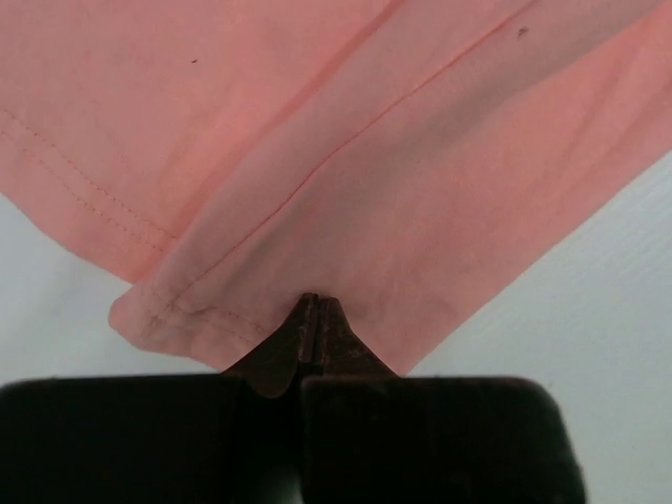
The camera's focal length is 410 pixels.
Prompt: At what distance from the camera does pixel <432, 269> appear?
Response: 14.4 cm.

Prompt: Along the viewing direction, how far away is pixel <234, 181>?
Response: 13.5 cm.

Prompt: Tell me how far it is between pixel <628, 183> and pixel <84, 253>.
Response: 18.8 cm.

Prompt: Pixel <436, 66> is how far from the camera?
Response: 11.8 cm.

